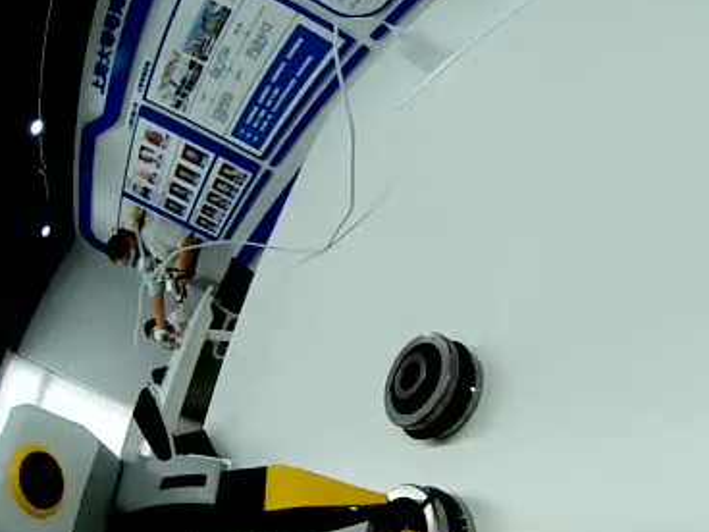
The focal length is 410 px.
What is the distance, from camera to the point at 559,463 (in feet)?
0.339

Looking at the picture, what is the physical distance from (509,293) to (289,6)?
2.335 meters

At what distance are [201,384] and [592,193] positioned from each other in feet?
7.591

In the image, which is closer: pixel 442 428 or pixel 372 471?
pixel 442 428

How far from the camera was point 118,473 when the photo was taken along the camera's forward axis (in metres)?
0.148

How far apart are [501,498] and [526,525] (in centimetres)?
1.5

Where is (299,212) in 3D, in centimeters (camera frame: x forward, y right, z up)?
(68.5, -9.3, 9.1)

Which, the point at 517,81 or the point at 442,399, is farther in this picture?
the point at 517,81

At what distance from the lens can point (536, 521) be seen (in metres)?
0.097

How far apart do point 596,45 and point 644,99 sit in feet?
0.279

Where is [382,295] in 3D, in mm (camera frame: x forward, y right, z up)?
(269, 18, -20)

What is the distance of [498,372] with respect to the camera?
0.147 meters

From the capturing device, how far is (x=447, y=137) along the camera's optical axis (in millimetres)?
313

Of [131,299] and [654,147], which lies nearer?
[654,147]

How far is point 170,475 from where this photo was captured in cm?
14.9

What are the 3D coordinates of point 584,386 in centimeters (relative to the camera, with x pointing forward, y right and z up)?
(11.1, 7.4, -3.6)

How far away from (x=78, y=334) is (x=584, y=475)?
474.7cm

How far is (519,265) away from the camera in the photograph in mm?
169

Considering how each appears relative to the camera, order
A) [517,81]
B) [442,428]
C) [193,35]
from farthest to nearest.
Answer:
[193,35] > [517,81] > [442,428]

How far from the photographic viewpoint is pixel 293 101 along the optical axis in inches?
96.56

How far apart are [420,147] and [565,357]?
0.885 feet

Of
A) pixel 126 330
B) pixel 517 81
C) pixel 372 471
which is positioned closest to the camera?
pixel 372 471

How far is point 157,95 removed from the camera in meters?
2.486
